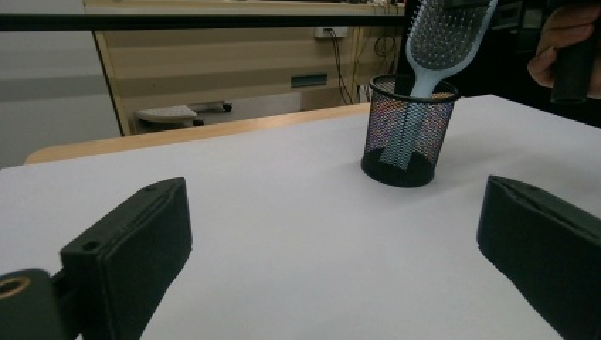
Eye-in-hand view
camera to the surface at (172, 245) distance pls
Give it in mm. 81 mm
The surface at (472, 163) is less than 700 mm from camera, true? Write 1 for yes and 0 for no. 1
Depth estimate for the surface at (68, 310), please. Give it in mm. 54 mm
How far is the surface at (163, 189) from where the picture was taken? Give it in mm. 82 mm
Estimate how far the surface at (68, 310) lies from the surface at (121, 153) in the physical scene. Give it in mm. 362 mm
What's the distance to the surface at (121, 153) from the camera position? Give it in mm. 368 mm
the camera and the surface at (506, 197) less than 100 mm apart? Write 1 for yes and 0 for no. 1
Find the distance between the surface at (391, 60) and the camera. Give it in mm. 1732 mm
